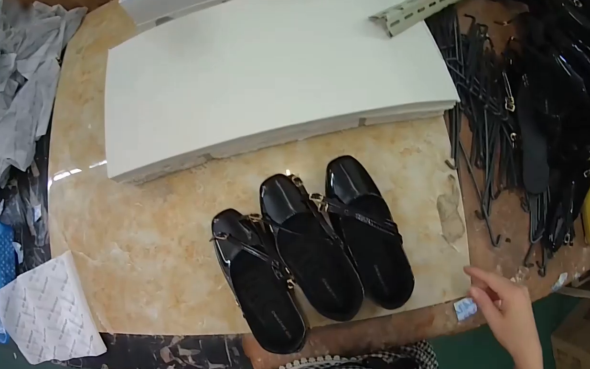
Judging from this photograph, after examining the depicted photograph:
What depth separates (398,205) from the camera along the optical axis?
1.404 ft

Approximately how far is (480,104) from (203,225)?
0.517m

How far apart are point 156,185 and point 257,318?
0.271m

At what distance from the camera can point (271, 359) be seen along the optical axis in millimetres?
406

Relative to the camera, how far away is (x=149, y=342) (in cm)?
42.2

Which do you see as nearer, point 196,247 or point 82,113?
point 196,247

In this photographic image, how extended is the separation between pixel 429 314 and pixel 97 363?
0.644 meters

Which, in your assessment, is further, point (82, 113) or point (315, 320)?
point (82, 113)

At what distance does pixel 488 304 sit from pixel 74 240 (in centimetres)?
69.5

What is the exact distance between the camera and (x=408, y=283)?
0.359 meters

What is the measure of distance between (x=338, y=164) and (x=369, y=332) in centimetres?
26.2

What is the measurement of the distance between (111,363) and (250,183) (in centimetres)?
45.7

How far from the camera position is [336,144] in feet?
1.470

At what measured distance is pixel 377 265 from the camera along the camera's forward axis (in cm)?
39.8

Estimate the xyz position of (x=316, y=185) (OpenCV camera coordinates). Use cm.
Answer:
(3.2, 0.1, 44.2)

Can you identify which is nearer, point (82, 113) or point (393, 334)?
point (393, 334)

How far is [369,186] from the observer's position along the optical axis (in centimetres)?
40.4

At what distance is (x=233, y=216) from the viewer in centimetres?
41.8

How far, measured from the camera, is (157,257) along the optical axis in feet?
1.429

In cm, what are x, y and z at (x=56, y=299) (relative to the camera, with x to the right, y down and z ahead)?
(-49.6, 22.5, 42.2)

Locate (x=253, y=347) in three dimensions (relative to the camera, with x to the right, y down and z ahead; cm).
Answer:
(-6.5, 25.8, 41.2)
